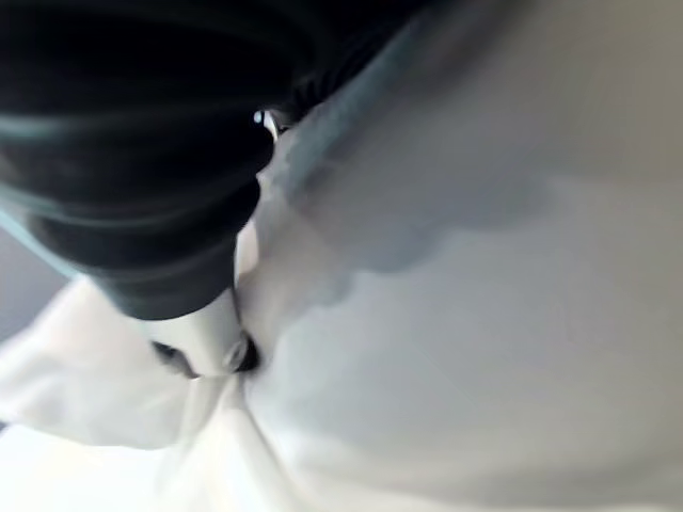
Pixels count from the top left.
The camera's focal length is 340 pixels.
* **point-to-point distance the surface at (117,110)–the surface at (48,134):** 1.9 centimeters
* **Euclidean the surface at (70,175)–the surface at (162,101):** 3.6 centimeters
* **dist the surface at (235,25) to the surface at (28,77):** 4.8 centimeters
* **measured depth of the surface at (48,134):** 8.4 centimeters
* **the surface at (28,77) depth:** 7.1 centimeters
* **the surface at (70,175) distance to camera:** 9.6 centimeters
